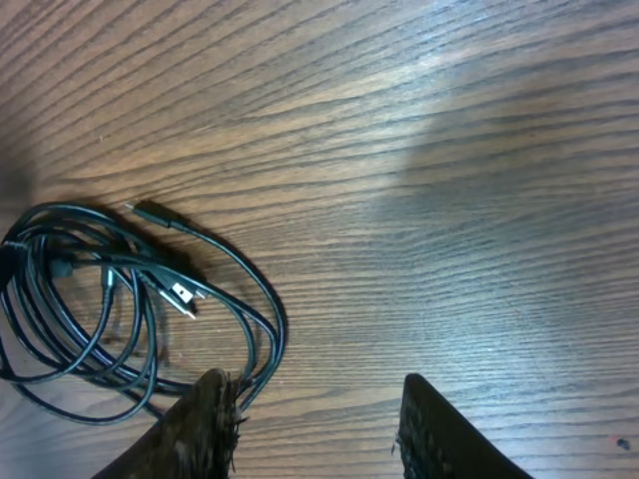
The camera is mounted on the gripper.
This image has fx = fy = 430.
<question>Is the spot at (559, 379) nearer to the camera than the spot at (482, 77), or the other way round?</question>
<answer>the spot at (482, 77)</answer>
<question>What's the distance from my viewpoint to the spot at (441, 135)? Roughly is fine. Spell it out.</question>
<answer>one hundred eighty-four millimetres</answer>
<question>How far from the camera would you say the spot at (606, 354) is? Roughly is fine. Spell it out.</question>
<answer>one hundred ninety-five millimetres</answer>
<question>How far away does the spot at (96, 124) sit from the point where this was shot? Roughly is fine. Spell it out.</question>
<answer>two hundred forty-three millimetres</answer>
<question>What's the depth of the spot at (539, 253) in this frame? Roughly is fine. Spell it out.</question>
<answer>one hundred eighty-nine millimetres</answer>
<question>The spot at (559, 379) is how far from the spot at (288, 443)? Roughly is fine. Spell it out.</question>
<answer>one hundred seventy-four millimetres</answer>
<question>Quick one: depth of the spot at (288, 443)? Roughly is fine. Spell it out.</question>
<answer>two hundred eighty-nine millimetres</answer>
